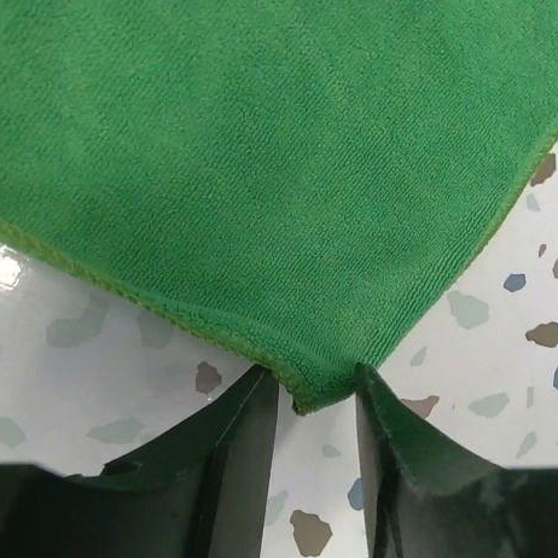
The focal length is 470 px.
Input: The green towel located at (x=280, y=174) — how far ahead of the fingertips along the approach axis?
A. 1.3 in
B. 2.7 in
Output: A
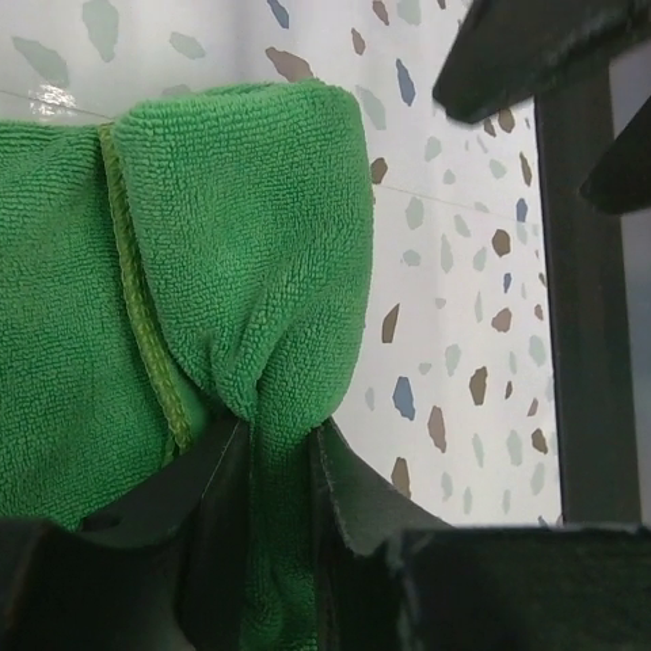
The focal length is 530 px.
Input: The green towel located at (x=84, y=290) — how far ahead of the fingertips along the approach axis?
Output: 0.3 in.
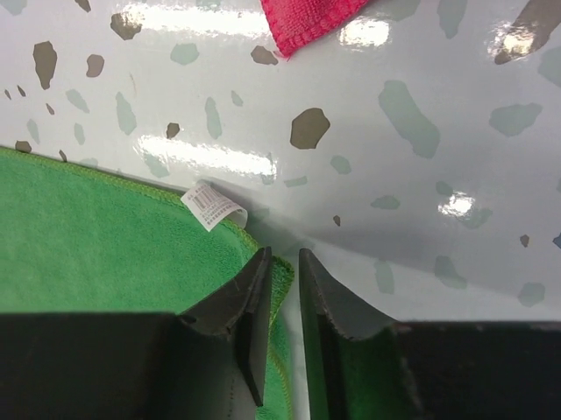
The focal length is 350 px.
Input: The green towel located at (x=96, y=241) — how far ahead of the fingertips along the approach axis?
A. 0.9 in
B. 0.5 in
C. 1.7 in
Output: C
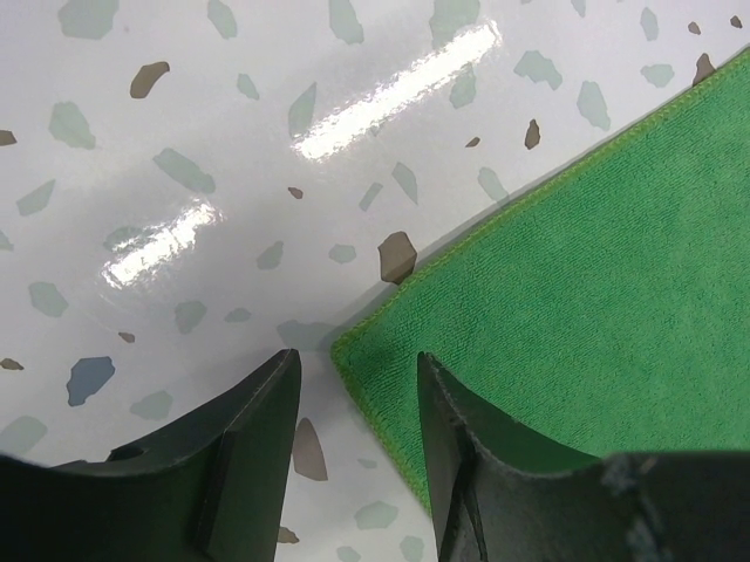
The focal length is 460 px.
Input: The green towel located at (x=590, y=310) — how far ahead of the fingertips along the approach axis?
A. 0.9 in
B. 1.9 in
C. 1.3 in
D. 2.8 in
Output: C
